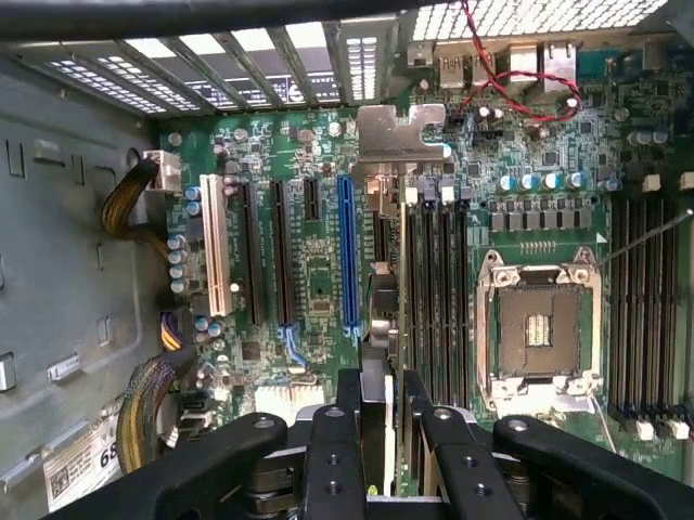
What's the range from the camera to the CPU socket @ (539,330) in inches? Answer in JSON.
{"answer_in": 10.3}

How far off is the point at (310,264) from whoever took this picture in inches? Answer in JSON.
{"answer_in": 10.6}

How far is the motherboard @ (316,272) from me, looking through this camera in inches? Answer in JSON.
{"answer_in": 10.6}

